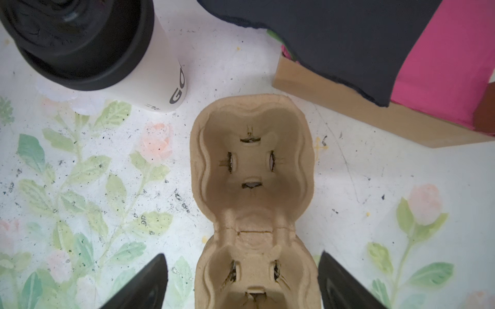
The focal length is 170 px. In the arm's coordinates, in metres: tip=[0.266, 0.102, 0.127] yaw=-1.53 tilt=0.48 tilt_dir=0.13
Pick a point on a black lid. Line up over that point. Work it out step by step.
Black lid: at (83, 41)
Spot straight below the gripper: (246, 225)
Gap right in the picture ~ -0.090 m
Gap up in the picture ~ 0.112 m
Picture right, in the arm's axes = (cos(yaw), sin(yaw)) = (cos(-1.53), sin(-1.53)) = (0.041, -0.999)
Picture up, in the arm's axes = (-sin(yaw), cos(yaw)) = (0.999, 0.041)
Move = gap right * picture right + gap up * picture up = -0.090 * (0.041, -0.999) + 0.112 * (0.999, 0.041) = (0.108, 0.095) m
New position = tip + move = (0.266, 0.102) + (0.108, 0.095) = (0.374, 0.197) m
Length of the move = sqrt(0.108**2 + 0.095**2) = 0.144 m
Lined up already (within 0.02 m)? 0.144 >= 0.02, so no
